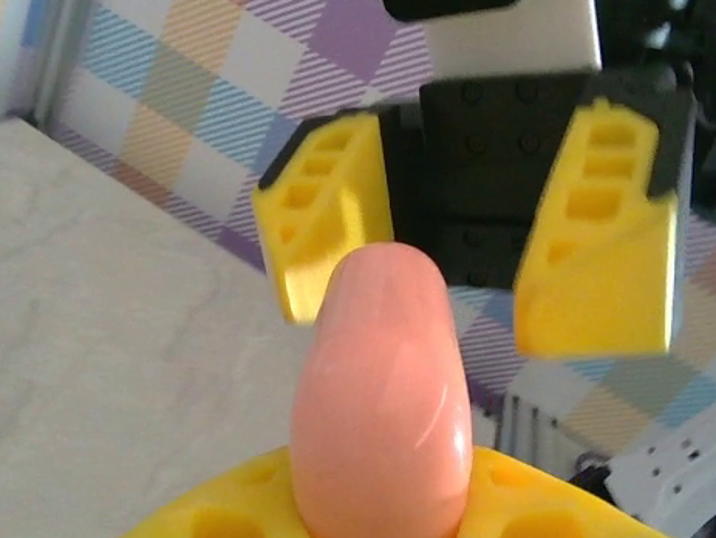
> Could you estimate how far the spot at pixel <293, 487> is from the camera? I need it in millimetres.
About 69 mm.
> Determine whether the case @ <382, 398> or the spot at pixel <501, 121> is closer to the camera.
The case @ <382, 398> is closer to the camera.
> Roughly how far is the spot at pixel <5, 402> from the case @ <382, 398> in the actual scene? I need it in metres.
Roughly 0.479 m.
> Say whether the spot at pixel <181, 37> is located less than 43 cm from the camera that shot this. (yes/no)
no
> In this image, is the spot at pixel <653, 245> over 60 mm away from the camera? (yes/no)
yes
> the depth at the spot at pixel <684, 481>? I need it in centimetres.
About 41.9 cm.
